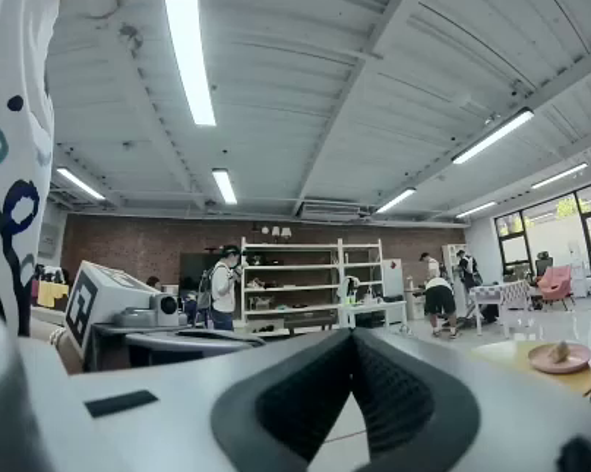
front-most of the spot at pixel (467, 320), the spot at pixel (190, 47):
the spot at pixel (190, 47)
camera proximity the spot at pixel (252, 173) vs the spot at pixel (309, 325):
the spot at pixel (309, 325)
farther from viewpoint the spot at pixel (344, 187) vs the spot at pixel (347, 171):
the spot at pixel (344, 187)
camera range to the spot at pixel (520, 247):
3.95 m
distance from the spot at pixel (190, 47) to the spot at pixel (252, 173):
2.66 m
